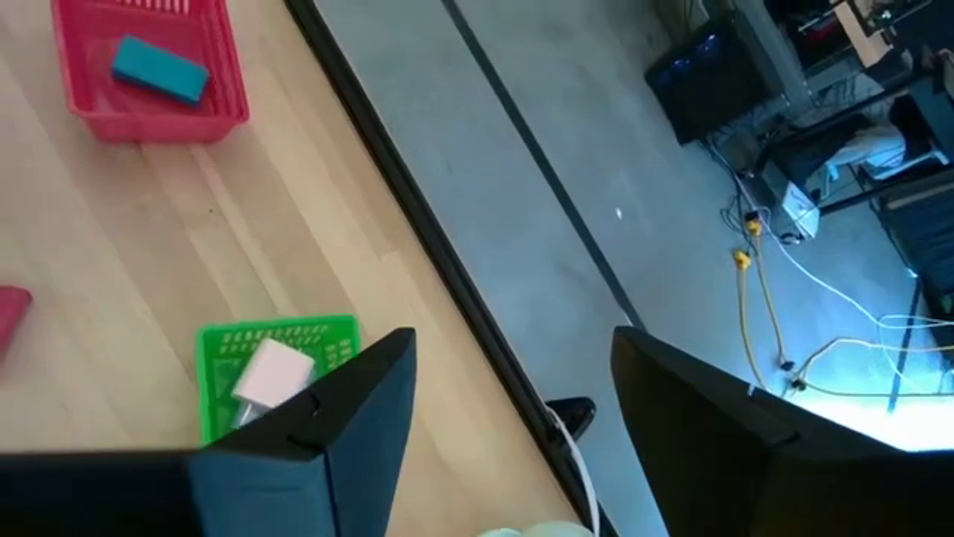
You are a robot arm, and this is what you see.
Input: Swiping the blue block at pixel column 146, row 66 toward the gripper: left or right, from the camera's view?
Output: right
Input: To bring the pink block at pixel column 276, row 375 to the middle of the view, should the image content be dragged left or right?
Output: right
